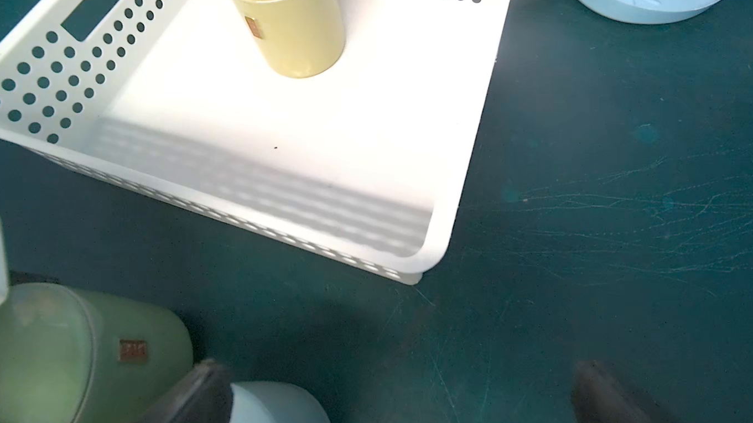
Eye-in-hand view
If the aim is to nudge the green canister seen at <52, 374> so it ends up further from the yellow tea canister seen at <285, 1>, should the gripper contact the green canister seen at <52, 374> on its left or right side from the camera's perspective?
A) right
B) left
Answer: A
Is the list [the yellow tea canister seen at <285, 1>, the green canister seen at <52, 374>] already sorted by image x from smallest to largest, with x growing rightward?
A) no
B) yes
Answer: A
